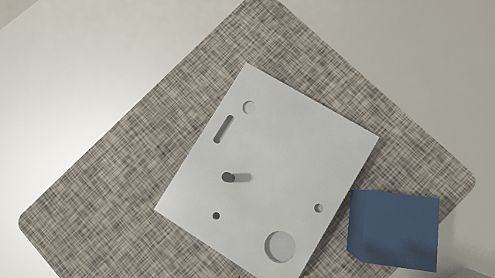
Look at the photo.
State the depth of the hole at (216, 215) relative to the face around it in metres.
About 0.009 meters.
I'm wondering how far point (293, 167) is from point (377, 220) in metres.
About 0.073 meters.
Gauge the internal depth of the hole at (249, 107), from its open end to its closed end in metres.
About 0.003 meters.
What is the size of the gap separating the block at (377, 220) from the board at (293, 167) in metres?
About 0.005 meters.
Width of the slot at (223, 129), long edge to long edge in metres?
About 0.006 meters.
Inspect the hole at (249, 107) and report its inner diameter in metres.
About 0.012 meters.
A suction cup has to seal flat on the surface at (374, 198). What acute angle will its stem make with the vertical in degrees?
About 0 degrees.
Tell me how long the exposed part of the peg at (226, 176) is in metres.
About 0.024 meters.
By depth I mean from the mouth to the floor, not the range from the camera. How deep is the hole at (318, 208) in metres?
About 0.007 meters.
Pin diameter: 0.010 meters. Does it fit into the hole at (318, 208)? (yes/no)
No.
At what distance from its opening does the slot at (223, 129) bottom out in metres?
About 0.007 meters.
